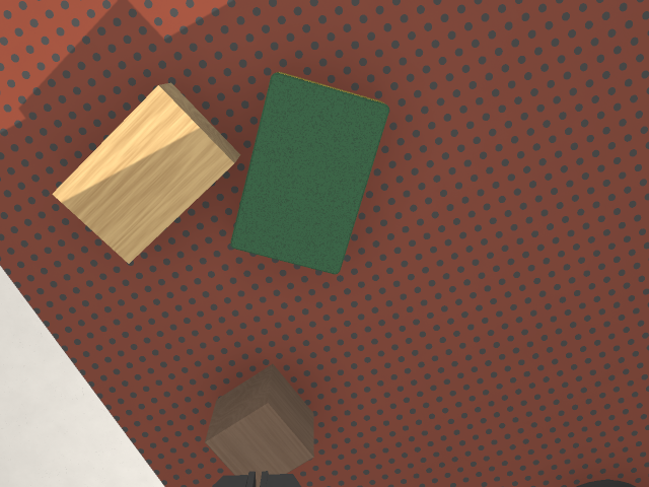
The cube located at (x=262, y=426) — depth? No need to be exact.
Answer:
349 mm
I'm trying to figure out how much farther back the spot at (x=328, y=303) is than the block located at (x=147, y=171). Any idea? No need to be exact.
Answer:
59 mm
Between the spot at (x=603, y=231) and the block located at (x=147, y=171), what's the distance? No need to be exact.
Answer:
282 mm
